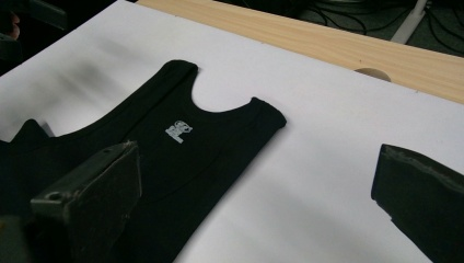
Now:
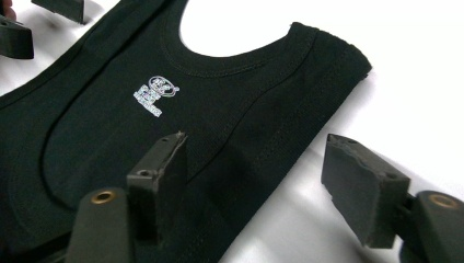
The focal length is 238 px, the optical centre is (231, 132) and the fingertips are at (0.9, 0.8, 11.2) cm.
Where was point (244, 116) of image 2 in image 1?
[226, 144]
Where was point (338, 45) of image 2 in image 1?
[272, 110]
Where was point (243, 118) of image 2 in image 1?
[225, 145]
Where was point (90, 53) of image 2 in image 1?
[136, 105]
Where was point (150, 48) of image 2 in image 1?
[174, 105]
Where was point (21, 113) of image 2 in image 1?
[94, 140]
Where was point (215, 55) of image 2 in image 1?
[212, 110]
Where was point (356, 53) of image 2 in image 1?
[280, 115]
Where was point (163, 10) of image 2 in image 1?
[181, 83]
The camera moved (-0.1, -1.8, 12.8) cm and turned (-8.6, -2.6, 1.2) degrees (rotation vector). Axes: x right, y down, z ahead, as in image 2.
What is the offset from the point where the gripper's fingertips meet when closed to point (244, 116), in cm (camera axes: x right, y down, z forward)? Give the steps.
Same point in image 1: (226, 144)
Lens distortion: small
Corrected for the turn = (226, 144) rotated by (8.6, 2.6, -1.2) degrees = (237, 108)
Disparity in y = 108 − 116 = -8 px, too small to triangulate
Depth ≈ 12.6 cm
Right of the camera = (x − centre x) × depth ÷ focal length = (244 − 231) × 12.6 ÷ 238 = 0.7 cm
Down from the camera = (y − centre y) × depth ÷ focal length = (116 − 132) × 12.6 ÷ 238 = -0.8 cm
Offset = (right, down, depth) − fingertips = (0.7, -0.8, 12.6) − (0.9, 0.8, 11.2) = (-0.2, -1.6, 1.4) cm
Between the fingers? no
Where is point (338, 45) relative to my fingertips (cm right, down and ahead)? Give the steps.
Same point in image 1: (272, 110)
Lens distortion: small
Corrected for the turn = (272, 110) rotated by (8.6, 2.6, -1.2) degrees = (284, 72)
Disparity in x = 284 − 338 = -54 px
Pixels from centre = 284 − 231 = 53 px
Depth = (focal length × move right − pixels from centre × move ahead) ÷ disparity = (238 × (-0.1) − 53 × 12.8) ÷ (-54) = (-23.8 − 678.4) ÷ (-54) = -702.2 ÷ (-54) = 13.0 cm
Right of the camera = (x − centre x) × depth ÷ focal length = (338 − 231) × 13.0 ÷ 238 = 5.8 cm
Down from the camera = (y − centre y) × depth ÷ focal length = (45 − 132) × 13.0 ÷ 238 = -4.8 cm
Offset = (right, down, depth) − fingertips = (5.8, -4.8, 13.0) − (0.9, 0.8, 11.2) = (4.9, -5.6, 1.8) cm
Between the fingers? no
